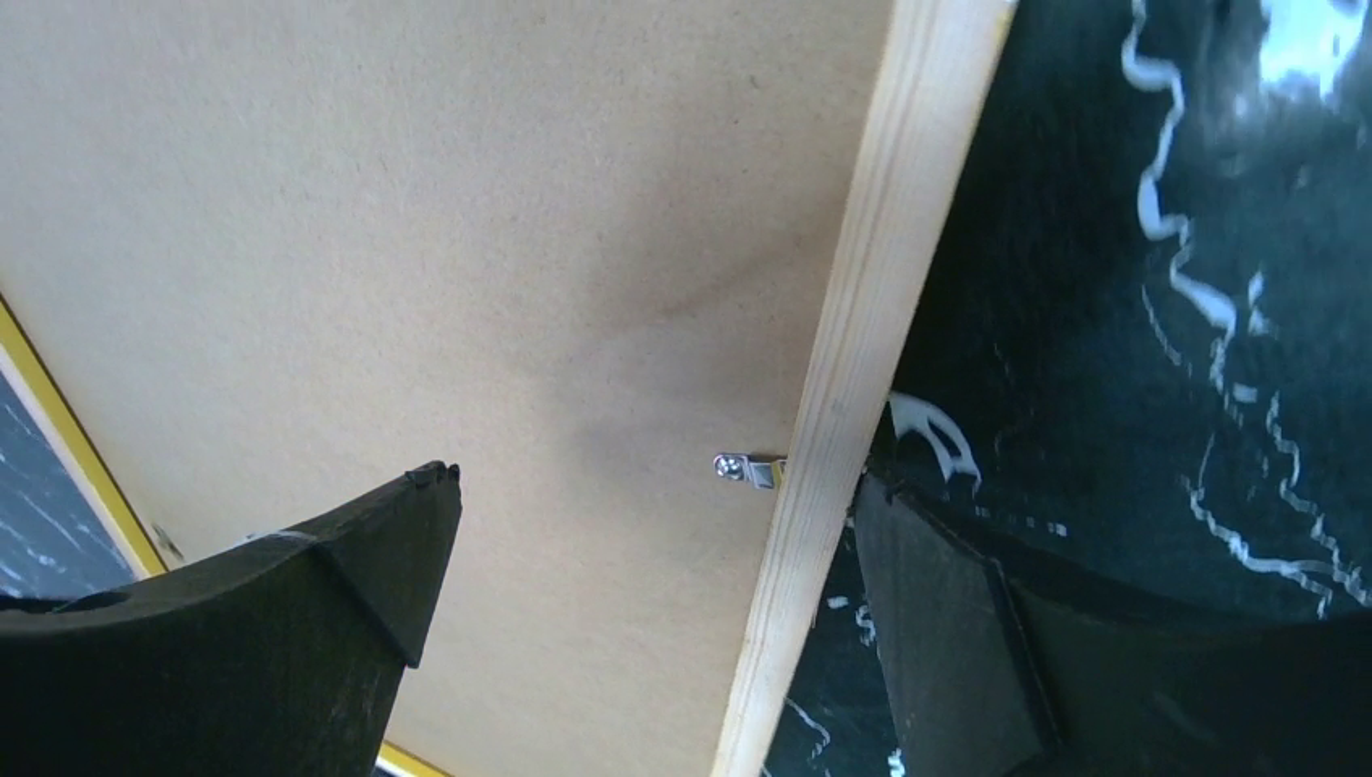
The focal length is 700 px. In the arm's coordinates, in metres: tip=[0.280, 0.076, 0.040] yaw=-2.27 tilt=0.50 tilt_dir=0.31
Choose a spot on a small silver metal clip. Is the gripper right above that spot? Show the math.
Small silver metal clip: pixel (759, 470)
Where the gripper would land: (698, 411)
Gap right in the picture ≈ 0.016 m
Gap up in the picture ≈ -0.011 m
Picture right, in the arm's axes = (cos(yaw), sin(yaw)) = (cos(-2.27), sin(-2.27)) = (-0.644, -0.765)
Picture up, in the arm's axes = (-sin(yaw), cos(yaw)) = (0.765, -0.644)
Move = gap right * picture right + gap up * picture up = 0.016 * (-0.644, -0.765) + (-0.011) * (0.765, -0.644) = (-0.019, -0.005) m
Target = tip + move = (0.280, 0.076) + (-0.019, -0.005) = (0.261, 0.071) m
Length of the move = sqrt((-0.019)^2 + (-0.005)^2) = 0.01965 m
Lined up (within 0.02 m)? 0.01965 < 0.02, so yes
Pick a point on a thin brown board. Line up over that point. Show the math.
Thin brown board: pixel (945, 36)
Where the gripper would land: (698, 411)
Gap right in the picture ≈ 0.040 m
Gap up in the picture ≈ 0.085 m
Picture right, in the arm's axes = (cos(yaw), sin(yaw)) = (cos(-2.27), sin(-2.27)) = (-0.644, -0.765)
Picture up, in the arm's axes = (-sin(yaw), cos(yaw)) = (0.765, -0.644)
Move = gap right * picture right + gap up * picture up = 0.040 * (-0.644, -0.765) + 0.085 * (0.765, -0.644) = (0.039, -0.085) m
Target = tip + move = (0.280, 0.076) + (0.039, -0.085) = (0.319, -0.009) m
Length of the move = sqrt(0.039^2 + (-0.085)^2) = 0.094 m
Already lined up (within 0.02 m)? 0.094 >= 0.02, so no
